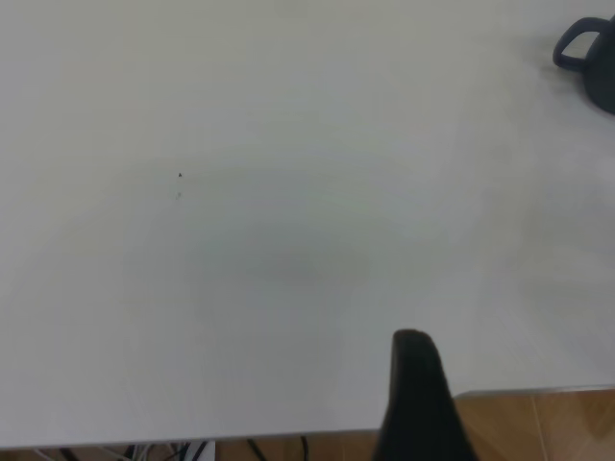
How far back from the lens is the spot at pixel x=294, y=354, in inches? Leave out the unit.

18.8

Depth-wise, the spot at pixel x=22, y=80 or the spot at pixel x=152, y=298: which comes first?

spot at pixel x=152, y=298

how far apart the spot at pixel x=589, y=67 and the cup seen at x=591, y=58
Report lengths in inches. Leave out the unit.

0.4

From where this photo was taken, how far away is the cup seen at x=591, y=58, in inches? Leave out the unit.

21.9

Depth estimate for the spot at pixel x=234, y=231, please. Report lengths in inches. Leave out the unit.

20.6

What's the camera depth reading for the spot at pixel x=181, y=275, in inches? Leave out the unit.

20.0

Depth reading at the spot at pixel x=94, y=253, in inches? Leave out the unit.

20.3

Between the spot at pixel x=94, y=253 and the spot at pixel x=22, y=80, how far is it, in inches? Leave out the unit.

8.4

